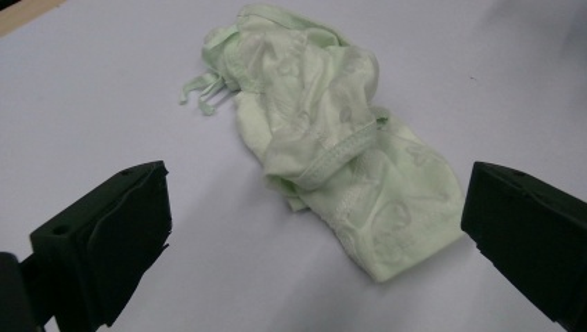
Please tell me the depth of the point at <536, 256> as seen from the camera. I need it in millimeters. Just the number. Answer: 68
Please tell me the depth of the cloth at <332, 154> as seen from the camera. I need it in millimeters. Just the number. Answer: 148
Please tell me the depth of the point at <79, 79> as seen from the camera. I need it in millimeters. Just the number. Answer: 238
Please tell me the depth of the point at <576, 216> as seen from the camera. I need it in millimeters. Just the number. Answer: 62
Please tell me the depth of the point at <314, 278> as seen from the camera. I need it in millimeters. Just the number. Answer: 150
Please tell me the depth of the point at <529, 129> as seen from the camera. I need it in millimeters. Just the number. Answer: 192
